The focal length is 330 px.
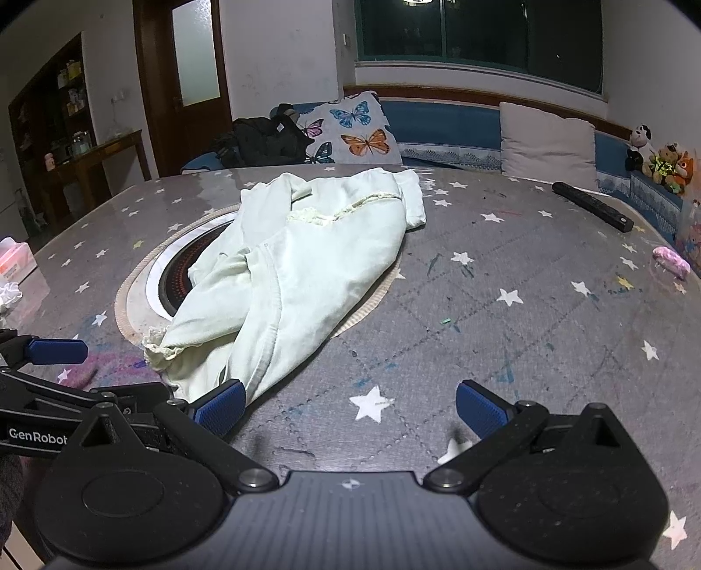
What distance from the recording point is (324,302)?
233 millimetres

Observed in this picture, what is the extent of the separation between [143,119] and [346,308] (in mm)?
2955

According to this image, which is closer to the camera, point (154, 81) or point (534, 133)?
point (534, 133)

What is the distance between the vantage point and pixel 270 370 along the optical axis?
0.639ft

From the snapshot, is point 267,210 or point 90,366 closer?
point 90,366

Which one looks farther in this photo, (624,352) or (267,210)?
(267,210)

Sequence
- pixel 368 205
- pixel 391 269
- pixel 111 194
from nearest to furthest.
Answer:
pixel 391 269 < pixel 368 205 < pixel 111 194

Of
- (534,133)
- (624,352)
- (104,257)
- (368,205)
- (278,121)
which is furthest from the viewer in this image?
(278,121)

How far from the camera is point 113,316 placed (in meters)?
0.265

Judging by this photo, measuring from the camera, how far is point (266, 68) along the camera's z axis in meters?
1.690

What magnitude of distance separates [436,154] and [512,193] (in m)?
1.409

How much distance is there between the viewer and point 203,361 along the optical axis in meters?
0.206

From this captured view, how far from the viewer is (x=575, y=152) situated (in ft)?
4.343

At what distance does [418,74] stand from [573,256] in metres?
2.349

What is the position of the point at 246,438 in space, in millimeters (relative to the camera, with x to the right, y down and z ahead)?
(-60, 77, 171)

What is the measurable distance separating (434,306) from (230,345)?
157mm

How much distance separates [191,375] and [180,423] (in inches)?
5.53

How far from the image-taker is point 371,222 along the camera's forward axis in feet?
1.035

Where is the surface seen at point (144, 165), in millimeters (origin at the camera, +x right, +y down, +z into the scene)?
(-1841, -1239, 2299)

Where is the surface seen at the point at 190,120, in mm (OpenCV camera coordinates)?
(-1354, -1555, 2191)

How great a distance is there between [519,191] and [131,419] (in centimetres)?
56.4

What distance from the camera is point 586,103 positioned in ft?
5.511

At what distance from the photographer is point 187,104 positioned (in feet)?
7.080
